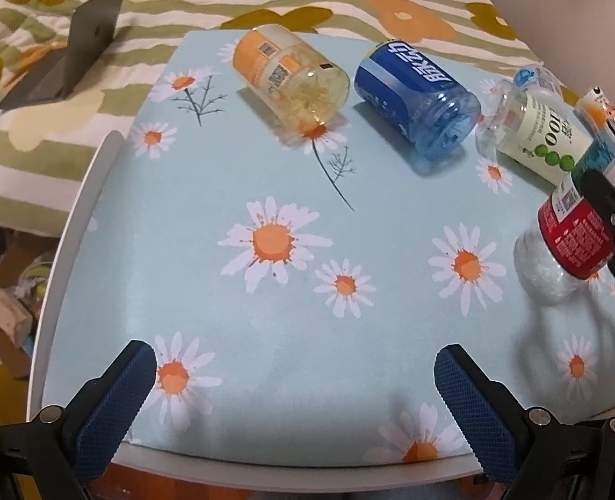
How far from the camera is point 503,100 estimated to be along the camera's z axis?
0.222m

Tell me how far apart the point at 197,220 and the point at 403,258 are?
0.136 metres

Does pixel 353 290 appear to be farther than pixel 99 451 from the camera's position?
Yes

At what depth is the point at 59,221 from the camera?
0.555m

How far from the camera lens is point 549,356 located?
0.617 ft

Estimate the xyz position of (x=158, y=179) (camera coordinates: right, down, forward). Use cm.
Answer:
(-10.6, -5.1, 21.6)

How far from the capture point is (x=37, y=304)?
0.656 meters

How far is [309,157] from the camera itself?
0.780ft

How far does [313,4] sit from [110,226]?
753 mm

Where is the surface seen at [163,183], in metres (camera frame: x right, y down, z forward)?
(-0.102, -0.047, 0.216)

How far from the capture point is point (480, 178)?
24.9 cm

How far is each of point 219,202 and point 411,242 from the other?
0.131 m

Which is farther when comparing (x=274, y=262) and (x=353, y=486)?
(x=274, y=262)

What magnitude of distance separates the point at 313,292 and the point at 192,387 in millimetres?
90

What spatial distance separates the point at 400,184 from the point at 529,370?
16.7 cm

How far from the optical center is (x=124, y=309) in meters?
0.170

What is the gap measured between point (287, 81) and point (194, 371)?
0.190 metres

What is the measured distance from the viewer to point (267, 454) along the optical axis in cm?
15.2

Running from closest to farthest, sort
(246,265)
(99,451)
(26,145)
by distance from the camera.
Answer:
(99,451) → (246,265) → (26,145)

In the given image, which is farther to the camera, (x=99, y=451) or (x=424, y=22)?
(x=424, y=22)

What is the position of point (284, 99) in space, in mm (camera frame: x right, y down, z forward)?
(-15, -102, 209)

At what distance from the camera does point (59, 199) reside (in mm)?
526

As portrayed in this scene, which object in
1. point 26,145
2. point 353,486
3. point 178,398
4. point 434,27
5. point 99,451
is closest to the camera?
point 99,451
